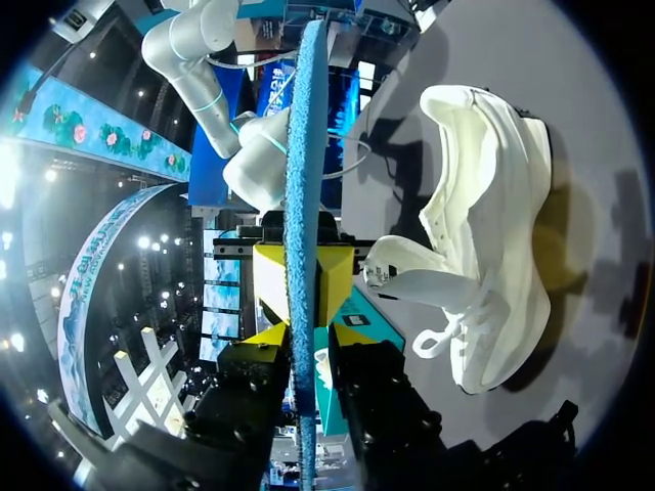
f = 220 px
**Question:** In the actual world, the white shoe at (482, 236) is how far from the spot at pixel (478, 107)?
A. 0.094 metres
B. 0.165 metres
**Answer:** A

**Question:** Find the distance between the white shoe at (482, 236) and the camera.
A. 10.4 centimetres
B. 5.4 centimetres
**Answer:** A

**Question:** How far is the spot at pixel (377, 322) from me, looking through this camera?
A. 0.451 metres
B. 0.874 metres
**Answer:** A

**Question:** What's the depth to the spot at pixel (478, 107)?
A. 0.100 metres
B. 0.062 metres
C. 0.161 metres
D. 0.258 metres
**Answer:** A

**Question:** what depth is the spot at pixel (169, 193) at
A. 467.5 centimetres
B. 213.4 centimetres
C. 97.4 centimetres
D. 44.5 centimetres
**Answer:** A

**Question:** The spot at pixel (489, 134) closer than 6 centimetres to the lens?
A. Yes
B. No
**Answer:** B

